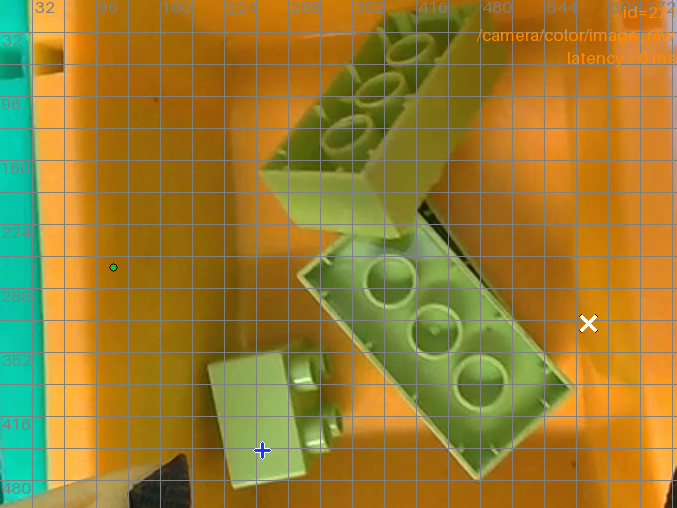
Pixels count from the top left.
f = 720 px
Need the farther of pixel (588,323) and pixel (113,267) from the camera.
It's pixel (588,323).

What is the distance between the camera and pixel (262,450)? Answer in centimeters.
Roughly 17.9 centimetres from the viewpoint.

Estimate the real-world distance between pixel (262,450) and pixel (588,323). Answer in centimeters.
8.7 centimetres or so.

